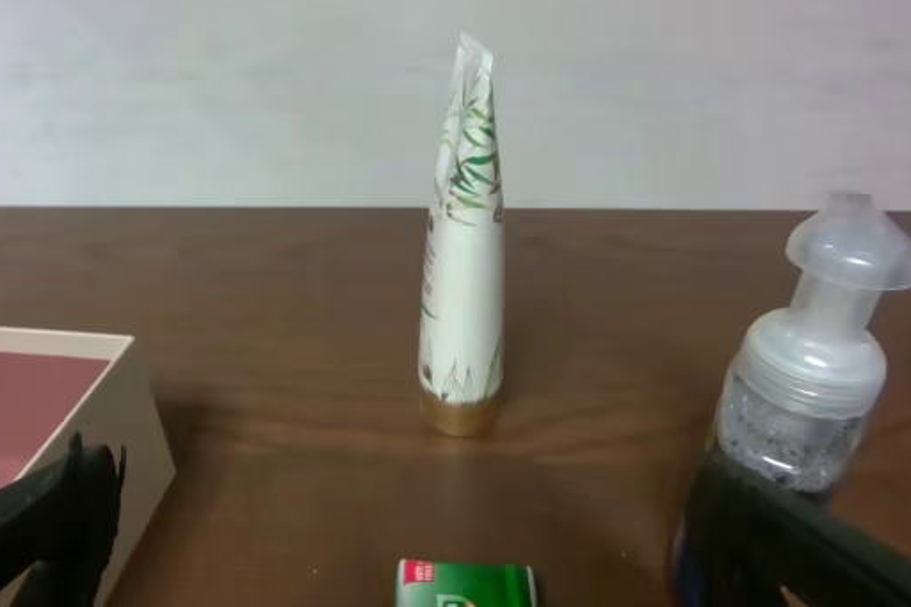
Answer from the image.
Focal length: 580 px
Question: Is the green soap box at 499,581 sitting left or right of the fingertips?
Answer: right

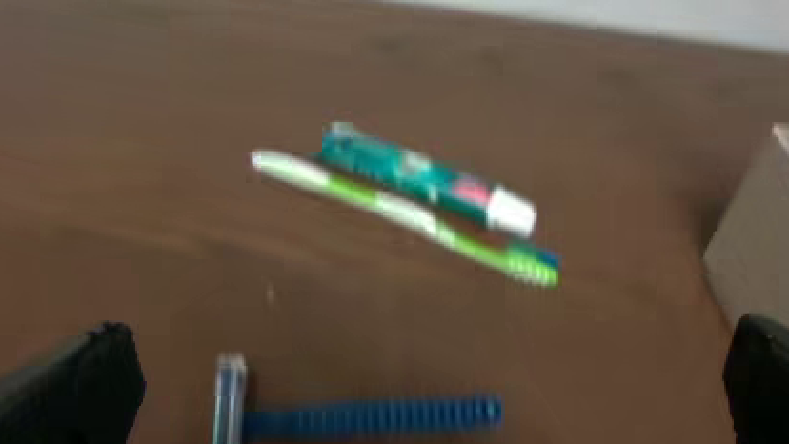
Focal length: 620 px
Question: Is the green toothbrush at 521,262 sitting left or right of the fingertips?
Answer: right

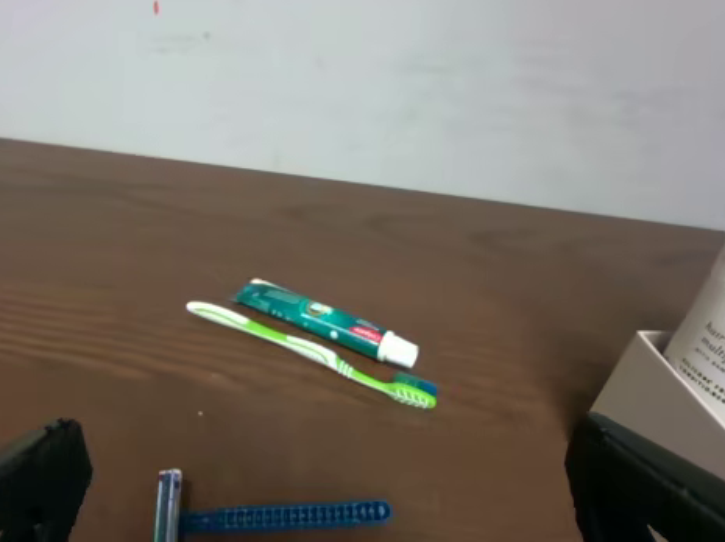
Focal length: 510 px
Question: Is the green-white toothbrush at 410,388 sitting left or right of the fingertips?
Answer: right

